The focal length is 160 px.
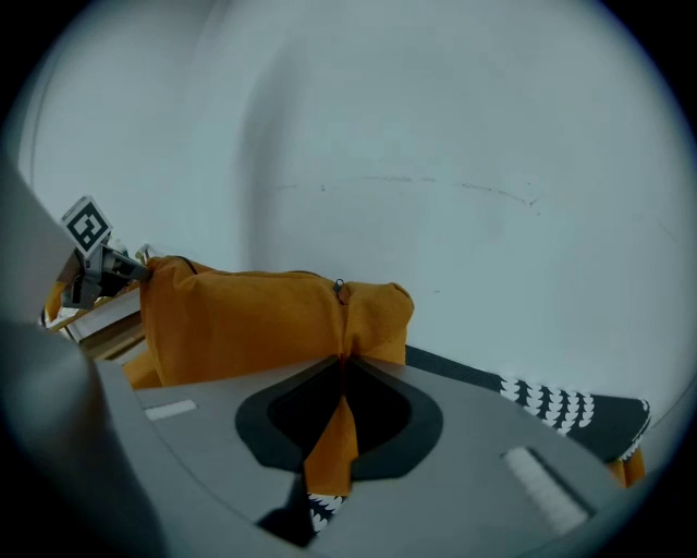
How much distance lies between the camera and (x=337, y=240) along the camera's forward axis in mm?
315

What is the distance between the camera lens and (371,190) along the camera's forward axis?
24.7 centimetres

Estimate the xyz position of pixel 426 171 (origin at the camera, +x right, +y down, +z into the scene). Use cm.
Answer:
(11.3, -15.0, 19.7)

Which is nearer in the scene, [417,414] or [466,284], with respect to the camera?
[417,414]

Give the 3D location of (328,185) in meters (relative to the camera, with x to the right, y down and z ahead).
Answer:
(-0.035, -0.171, 0.282)

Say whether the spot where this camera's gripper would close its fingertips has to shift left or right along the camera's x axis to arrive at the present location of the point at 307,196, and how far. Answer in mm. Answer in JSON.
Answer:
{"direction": "left", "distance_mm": 74}

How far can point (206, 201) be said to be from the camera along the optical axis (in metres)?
0.576

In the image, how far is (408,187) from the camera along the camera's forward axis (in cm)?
21.8

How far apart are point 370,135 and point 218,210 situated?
2.126ft

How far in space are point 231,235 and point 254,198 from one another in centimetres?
23.2

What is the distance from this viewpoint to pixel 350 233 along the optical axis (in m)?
0.296

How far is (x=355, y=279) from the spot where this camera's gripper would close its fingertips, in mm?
224

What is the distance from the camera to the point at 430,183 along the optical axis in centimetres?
20.0

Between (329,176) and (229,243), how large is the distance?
530mm

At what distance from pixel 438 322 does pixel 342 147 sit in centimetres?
34.8

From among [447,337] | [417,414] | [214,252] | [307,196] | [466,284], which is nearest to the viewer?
[417,414]

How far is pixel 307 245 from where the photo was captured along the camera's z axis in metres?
0.361

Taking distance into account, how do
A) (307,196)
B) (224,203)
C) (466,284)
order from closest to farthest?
(466,284)
(307,196)
(224,203)

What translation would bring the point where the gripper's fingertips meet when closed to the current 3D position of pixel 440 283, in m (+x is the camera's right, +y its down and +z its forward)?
(0.156, -0.043, 0.135)

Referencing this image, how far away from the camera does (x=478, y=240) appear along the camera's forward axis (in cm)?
19.3

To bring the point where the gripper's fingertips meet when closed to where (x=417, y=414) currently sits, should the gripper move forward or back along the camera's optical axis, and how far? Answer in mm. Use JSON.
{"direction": "back", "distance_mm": 59}

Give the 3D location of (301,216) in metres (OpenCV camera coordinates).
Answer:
(-0.101, -0.134, 0.340)

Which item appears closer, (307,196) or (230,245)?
(307,196)

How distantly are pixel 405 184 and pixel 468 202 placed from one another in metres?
0.094

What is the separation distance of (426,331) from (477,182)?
0.256 meters

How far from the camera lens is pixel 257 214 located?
1.367 ft
